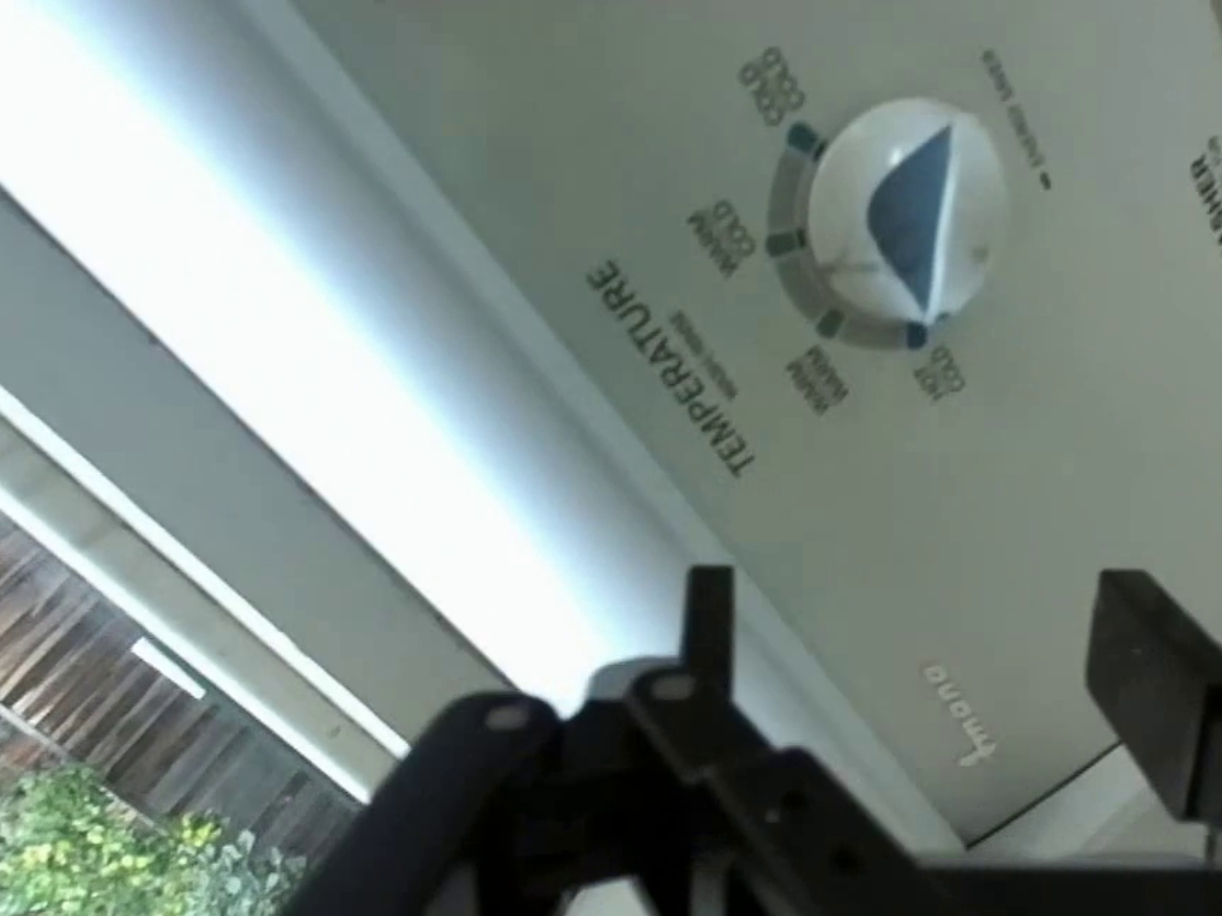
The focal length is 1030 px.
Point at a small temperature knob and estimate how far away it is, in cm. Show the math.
Position in the image: (910, 181)
Endpoints: (871, 316), (942, 103)
Apparent span = sqrt((942 - 871)^2 + (316 - 103)^2) = 225 px
Physical span ≈ 4.0 cm
Depth = focal length * physical span / apparent span = 1030 * 4.0 / 225 = 18.3 cm
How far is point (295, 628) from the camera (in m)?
0.38
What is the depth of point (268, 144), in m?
0.15
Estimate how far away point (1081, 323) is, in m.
0.22
